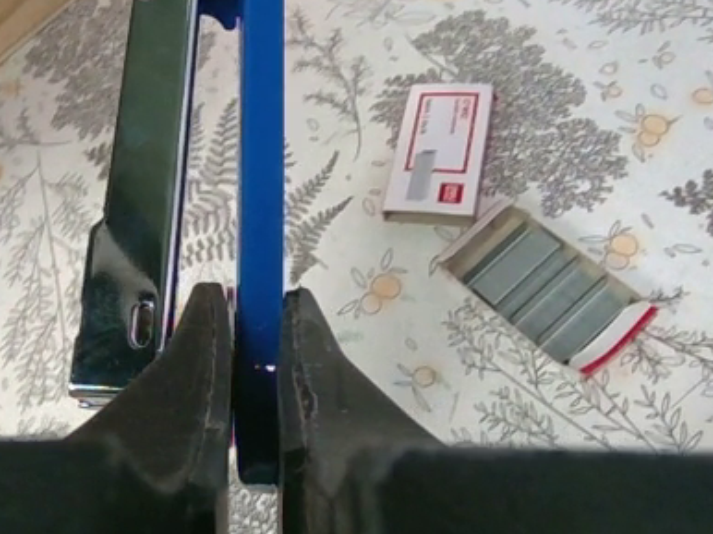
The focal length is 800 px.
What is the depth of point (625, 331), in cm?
28.4
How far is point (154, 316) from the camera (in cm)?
14.3
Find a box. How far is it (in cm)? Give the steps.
Location: (438, 156)
Endpoints: (398, 146), (482, 159)
Apparent span = √((482 − 398)² + (159 − 146)²) = 85 px
True span ≈ 3.7 cm
Depth = focal length × true span / apparent span = 800 × 3.7 / 85 = 34.8 cm
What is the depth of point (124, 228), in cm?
15.2
